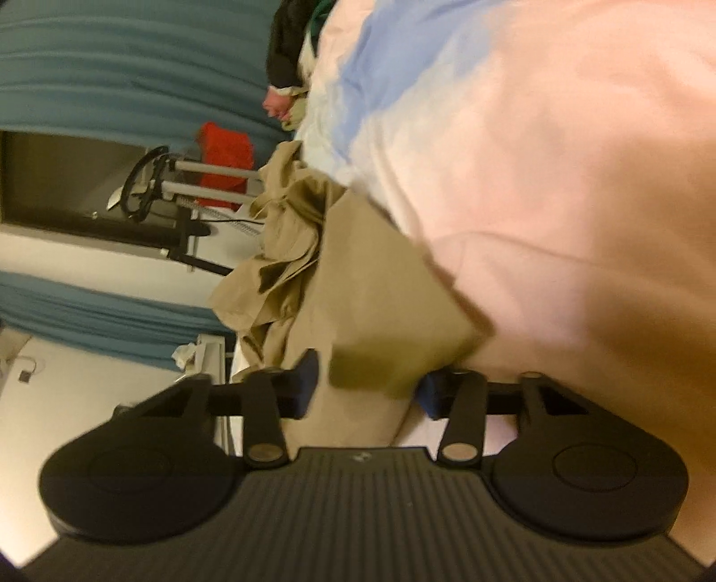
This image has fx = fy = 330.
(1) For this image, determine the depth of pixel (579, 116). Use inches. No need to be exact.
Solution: About 3in
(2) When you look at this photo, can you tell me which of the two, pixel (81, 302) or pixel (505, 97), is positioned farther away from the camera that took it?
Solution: Pixel (81, 302)
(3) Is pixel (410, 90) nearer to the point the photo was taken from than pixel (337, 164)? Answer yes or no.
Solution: Yes
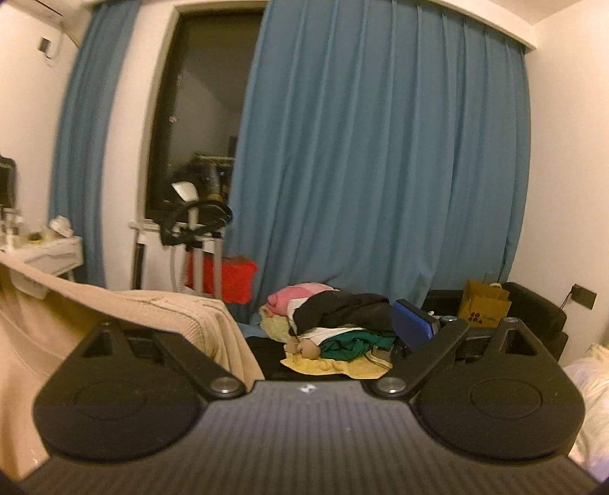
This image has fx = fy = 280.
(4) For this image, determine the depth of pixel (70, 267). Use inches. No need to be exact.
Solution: About 50in
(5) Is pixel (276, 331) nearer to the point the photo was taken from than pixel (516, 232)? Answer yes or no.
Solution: Yes
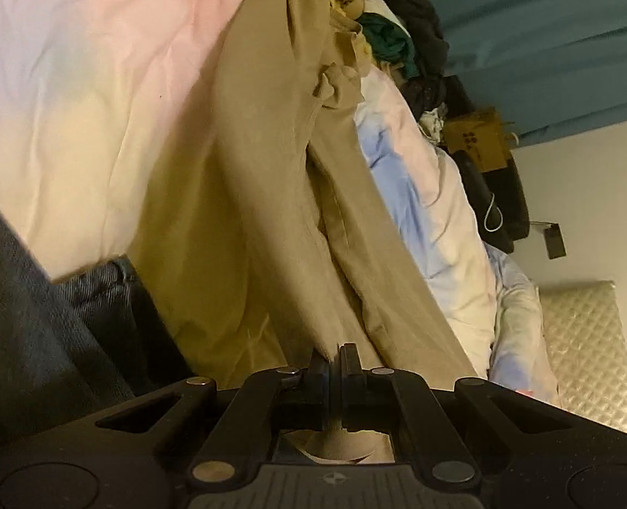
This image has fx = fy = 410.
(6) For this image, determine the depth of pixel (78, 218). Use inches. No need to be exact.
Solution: About 9in
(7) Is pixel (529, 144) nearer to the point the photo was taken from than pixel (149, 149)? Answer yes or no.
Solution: No
